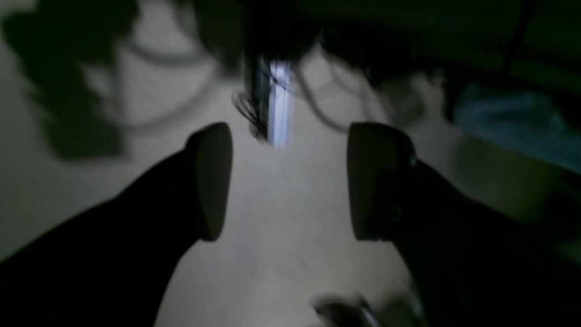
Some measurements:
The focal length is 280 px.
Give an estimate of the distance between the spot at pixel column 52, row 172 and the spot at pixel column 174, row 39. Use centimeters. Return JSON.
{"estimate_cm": 11.4}
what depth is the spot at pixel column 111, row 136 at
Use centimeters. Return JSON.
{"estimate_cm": 17.7}
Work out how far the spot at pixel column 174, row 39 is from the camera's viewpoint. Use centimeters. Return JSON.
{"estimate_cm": 16.4}
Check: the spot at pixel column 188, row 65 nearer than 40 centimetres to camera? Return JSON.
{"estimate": true}
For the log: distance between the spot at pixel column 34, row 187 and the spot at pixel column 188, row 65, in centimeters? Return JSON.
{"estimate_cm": 12.5}
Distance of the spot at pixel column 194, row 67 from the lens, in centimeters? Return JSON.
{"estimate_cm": 17.3}
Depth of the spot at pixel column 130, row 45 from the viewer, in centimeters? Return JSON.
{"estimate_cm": 15.9}
